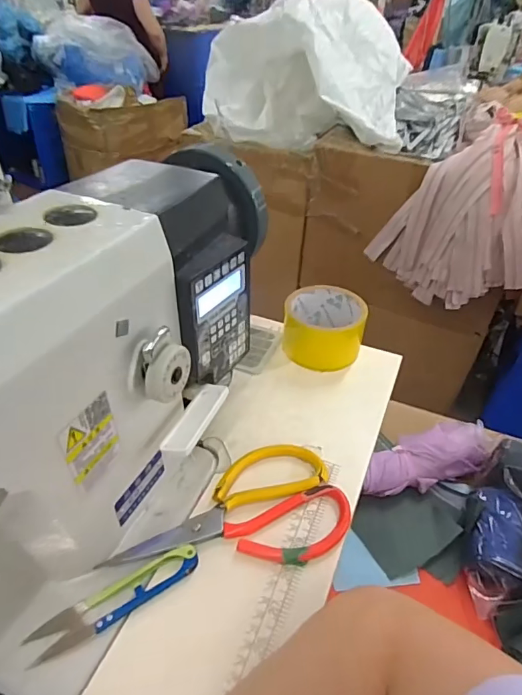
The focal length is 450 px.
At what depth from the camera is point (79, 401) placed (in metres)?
0.26

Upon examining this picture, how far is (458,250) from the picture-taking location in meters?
0.99

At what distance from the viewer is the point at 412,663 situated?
0.736 ft

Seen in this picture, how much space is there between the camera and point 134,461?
1.093 ft

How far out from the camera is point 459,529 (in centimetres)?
57.3

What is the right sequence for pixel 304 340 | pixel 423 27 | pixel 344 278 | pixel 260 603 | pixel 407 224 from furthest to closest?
pixel 423 27
pixel 344 278
pixel 407 224
pixel 304 340
pixel 260 603

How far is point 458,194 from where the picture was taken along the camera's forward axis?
95.1cm

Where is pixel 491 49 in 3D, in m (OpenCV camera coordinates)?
(0.690, -0.888, 1.389)

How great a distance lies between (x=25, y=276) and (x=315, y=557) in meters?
0.28

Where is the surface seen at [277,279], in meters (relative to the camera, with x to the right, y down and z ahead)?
(0.049, -0.202, 1.356)

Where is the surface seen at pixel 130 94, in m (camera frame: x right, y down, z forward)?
(-0.676, -1.305, 2.414)

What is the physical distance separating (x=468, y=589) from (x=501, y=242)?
0.70m

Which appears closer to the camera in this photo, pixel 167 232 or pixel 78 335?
pixel 78 335

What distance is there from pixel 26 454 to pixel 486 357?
1569 mm

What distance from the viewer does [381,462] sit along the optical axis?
0.62 meters

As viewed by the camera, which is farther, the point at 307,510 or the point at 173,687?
the point at 307,510

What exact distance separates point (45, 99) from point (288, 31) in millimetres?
1633

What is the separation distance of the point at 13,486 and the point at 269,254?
3.783 ft

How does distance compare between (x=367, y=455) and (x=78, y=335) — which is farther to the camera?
(x=367, y=455)

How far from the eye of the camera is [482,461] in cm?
62.9

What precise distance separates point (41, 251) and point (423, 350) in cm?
111.1

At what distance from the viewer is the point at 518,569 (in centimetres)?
51.8

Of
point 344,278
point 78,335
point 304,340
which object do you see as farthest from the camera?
point 344,278
